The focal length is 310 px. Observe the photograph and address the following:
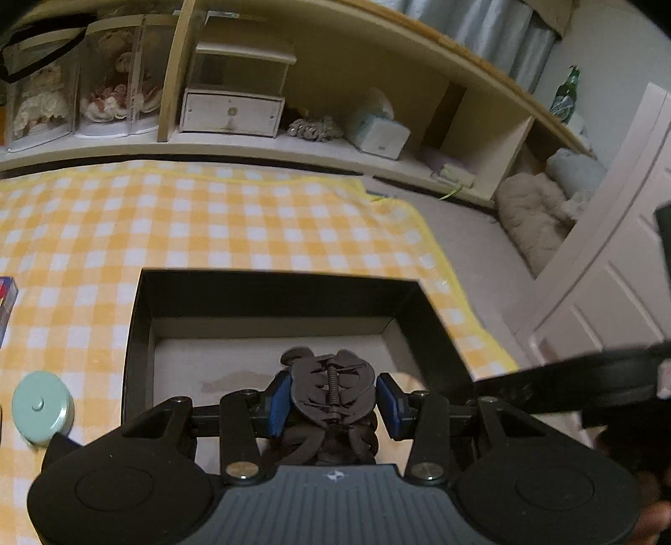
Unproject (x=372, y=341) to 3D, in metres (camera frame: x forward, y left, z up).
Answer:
(0.270, -0.032, -0.030)

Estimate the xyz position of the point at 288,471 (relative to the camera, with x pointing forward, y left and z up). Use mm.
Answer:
(62, 10, -36)

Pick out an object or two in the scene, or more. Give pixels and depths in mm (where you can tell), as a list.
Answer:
- open black box (277,289): 209 mm
- mint round tin (40,407)

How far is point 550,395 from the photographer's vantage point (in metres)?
0.088

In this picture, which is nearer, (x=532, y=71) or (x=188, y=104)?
(x=188, y=104)

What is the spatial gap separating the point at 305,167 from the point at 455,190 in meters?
0.330

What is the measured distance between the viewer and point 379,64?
57.5 centimetres

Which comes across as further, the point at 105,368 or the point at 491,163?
the point at 491,163

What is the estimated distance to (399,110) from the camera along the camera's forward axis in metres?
0.686

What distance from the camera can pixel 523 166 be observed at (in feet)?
2.286

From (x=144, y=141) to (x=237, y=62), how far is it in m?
0.320

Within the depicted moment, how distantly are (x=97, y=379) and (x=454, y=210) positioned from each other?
2.113ft

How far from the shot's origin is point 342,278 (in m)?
0.217

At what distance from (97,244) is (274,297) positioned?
0.602ft

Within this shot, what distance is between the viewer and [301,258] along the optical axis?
12.19 inches

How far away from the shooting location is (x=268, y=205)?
342 mm

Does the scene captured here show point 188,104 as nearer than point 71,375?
No

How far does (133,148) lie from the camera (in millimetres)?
355
